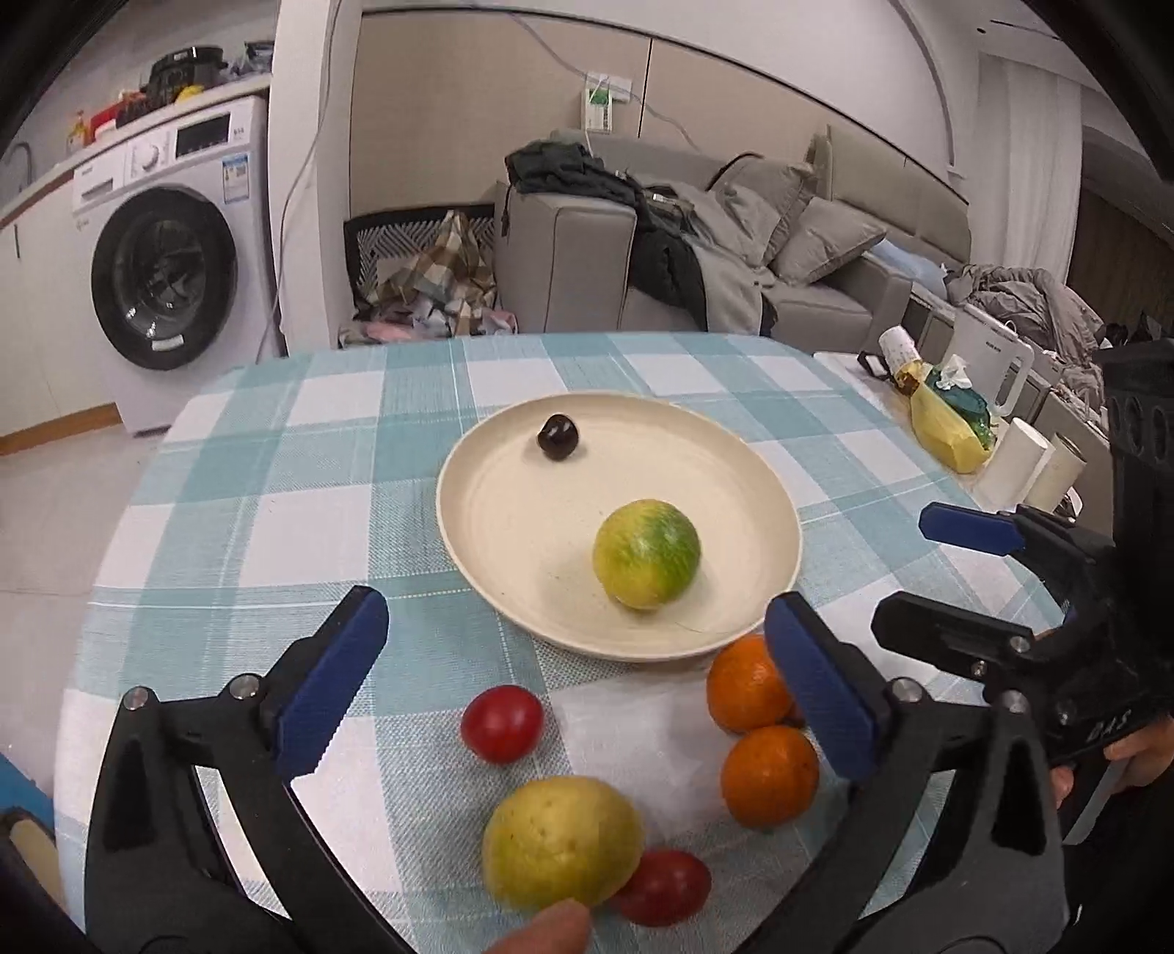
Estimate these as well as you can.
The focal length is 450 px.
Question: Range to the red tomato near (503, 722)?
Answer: 13.4 cm

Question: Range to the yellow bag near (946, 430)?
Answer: 48.1 cm

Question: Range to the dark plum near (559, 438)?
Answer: 27.2 cm

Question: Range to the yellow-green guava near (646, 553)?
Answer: 17.9 cm

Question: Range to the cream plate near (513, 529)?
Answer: 23.3 cm

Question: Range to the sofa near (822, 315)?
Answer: 115.3 cm

